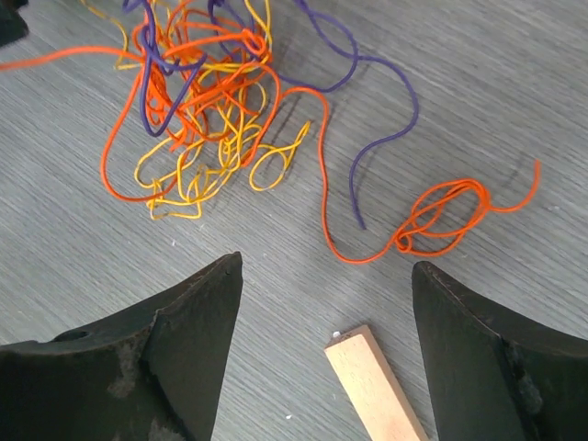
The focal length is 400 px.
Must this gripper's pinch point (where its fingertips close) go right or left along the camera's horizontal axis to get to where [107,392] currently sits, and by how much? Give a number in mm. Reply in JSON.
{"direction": "left", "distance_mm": 41}

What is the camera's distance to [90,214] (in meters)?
0.273

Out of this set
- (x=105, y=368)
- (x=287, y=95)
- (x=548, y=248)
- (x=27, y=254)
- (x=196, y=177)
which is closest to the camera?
(x=105, y=368)

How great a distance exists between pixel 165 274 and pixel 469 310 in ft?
0.684

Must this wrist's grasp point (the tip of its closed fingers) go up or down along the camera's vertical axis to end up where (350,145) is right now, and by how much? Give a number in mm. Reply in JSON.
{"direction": "up", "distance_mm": 58}

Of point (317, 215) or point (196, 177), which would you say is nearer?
point (317, 215)

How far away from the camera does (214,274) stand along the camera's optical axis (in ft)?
0.405

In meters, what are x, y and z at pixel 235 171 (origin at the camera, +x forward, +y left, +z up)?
(0.236, 0.033, 0.029)

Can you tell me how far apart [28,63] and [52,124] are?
0.138ft

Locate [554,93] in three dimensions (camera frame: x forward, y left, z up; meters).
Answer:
(0.177, -0.124, 0.061)

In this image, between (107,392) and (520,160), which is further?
(520,160)

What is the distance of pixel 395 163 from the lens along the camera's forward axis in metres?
0.205

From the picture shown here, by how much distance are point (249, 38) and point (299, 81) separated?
0.109 feet

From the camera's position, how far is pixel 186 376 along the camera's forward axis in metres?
0.099

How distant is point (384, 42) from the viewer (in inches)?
7.89

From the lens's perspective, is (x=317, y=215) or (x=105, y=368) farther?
(x=317, y=215)

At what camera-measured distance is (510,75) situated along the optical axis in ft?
0.598

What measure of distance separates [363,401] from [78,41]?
0.905 ft

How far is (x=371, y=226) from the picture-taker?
0.212 metres

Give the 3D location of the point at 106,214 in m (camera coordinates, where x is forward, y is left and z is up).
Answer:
(0.269, 0.121, 0.004)

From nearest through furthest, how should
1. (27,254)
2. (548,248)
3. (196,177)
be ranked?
(548,248) < (196,177) < (27,254)

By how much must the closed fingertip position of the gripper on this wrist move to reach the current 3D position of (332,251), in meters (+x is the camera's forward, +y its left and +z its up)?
(0.071, -0.010, 0.000)

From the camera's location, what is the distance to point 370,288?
0.709 ft

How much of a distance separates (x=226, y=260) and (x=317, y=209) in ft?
0.302

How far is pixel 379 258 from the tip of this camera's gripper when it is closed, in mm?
73

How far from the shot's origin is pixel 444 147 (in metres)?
0.196

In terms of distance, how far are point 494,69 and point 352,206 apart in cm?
9.8
